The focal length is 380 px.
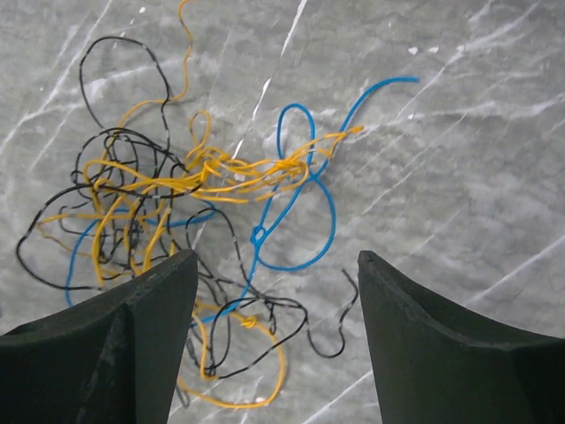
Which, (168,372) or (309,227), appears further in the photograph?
(309,227)

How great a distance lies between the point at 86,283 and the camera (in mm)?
274

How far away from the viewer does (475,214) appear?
0.662ft

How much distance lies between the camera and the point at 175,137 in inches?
9.76

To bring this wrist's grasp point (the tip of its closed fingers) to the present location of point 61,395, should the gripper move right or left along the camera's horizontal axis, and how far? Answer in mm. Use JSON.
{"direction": "left", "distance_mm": 33}

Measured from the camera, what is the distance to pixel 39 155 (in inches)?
10.98

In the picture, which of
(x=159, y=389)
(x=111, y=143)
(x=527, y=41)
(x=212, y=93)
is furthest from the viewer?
(x=111, y=143)

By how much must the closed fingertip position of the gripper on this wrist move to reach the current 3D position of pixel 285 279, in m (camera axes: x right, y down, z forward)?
(0.005, 0.023, 0.084)

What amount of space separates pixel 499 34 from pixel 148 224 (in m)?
0.233

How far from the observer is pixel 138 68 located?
25.2 cm

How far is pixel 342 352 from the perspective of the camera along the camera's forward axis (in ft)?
0.741

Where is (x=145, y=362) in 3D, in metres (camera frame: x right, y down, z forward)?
(-0.034, 0.038, 0.096)

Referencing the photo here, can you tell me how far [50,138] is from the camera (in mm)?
275

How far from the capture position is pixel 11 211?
0.289m

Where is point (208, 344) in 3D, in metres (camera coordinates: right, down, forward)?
(-0.048, 0.086, 0.250)

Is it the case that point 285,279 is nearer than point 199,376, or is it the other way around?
point 285,279

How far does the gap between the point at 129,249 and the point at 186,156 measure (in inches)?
2.99

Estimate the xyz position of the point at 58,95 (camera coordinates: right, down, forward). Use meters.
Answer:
(-0.158, -0.082, 0.271)

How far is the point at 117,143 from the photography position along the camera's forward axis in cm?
26.0

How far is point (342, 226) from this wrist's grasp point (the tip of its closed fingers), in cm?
8.2

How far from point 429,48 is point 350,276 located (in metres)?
0.133

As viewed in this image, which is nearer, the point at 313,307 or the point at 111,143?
the point at 313,307

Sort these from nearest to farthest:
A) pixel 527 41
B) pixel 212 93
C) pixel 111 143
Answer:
pixel 527 41, pixel 212 93, pixel 111 143

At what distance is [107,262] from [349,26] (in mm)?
219

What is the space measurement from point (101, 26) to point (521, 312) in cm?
31.1

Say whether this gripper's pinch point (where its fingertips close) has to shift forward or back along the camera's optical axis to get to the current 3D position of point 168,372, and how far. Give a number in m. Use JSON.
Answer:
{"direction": "back", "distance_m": 0.036}

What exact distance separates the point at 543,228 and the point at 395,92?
10.5 cm
